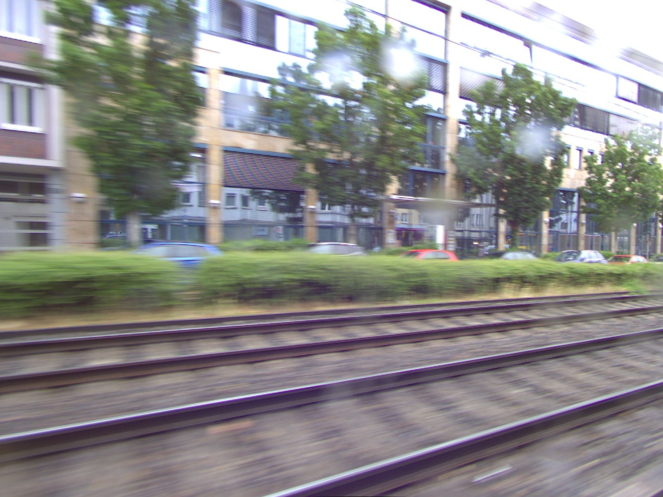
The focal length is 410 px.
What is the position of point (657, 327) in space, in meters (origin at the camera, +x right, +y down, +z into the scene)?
(6.09, 1.42, 7.20)

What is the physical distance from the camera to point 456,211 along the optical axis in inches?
1041

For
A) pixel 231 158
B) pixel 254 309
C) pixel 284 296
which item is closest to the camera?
pixel 254 309

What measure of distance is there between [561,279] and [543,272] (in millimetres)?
1137

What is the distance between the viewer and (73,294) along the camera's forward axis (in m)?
7.07

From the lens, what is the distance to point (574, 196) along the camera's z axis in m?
32.6

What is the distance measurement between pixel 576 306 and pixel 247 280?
8.62 m

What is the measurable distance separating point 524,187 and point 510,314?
58.1 ft

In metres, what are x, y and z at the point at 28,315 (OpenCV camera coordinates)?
(-4.78, 1.02, 6.82)

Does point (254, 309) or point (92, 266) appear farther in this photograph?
point (254, 309)

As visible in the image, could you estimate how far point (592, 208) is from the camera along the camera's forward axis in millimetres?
29760

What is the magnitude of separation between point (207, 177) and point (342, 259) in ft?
38.8

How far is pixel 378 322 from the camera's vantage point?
25.6 feet

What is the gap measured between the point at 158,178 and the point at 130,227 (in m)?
4.56

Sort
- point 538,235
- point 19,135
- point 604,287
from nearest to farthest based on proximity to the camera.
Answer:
point 604,287 → point 19,135 → point 538,235

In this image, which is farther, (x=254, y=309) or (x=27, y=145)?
(x=27, y=145)

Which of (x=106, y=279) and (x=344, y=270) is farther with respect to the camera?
(x=344, y=270)

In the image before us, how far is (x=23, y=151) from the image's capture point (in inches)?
635

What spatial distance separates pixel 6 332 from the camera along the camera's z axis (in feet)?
19.9

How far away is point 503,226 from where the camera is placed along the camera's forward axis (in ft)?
79.9

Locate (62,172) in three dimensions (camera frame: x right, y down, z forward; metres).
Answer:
(-10.36, -2.82, 16.62)

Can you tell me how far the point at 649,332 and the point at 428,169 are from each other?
1901cm

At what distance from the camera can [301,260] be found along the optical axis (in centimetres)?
885
